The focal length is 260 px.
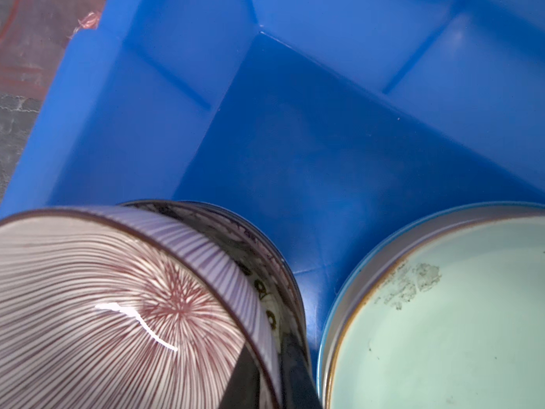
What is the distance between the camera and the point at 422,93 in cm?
13.8

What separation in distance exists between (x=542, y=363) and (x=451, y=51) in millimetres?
160

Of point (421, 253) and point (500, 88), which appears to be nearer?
point (500, 88)

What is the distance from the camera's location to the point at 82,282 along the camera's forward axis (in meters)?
0.111

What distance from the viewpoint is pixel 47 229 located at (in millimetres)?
86

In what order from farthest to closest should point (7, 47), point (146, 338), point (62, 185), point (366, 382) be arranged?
point (7, 47) > point (366, 382) > point (146, 338) > point (62, 185)

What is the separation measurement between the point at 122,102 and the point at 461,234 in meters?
0.166

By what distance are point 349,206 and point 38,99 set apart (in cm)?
25.4

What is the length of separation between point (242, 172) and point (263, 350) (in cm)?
13.2

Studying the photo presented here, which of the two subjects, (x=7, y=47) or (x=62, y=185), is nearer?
(x=62, y=185)

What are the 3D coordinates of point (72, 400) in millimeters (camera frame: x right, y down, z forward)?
(-84, 77, 111)

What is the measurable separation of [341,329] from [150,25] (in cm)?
15.9

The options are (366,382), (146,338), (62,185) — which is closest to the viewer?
(62,185)

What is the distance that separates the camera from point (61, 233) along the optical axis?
92 mm

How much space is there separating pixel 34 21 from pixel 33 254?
21.4cm

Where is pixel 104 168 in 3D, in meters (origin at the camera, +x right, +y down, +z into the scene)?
(-0.075, -0.015, 0.116)

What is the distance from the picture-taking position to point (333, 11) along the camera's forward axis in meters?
0.120

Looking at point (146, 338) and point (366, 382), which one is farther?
point (366, 382)

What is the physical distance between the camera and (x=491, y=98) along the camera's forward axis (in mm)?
113

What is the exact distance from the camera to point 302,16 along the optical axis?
5.34 inches

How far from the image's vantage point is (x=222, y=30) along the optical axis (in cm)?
14.1

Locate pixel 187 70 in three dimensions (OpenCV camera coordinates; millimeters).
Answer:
(-43, -64, 133)

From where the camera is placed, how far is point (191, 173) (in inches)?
7.40
